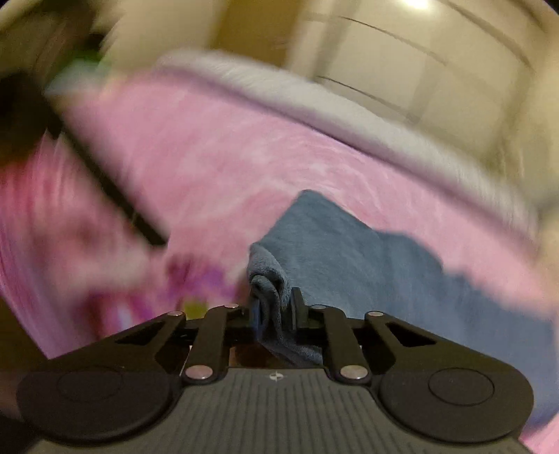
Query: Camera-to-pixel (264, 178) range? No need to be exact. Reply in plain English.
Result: The depth is 36 centimeters.
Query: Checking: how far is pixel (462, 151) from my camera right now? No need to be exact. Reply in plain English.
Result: About 169 centimeters.
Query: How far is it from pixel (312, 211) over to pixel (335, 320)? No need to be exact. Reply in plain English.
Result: Best guess: 21 centimeters.
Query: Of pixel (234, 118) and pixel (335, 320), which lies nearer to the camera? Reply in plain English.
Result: Pixel (335, 320) is in front.
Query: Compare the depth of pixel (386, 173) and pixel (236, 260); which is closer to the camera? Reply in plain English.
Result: Looks like pixel (236, 260).
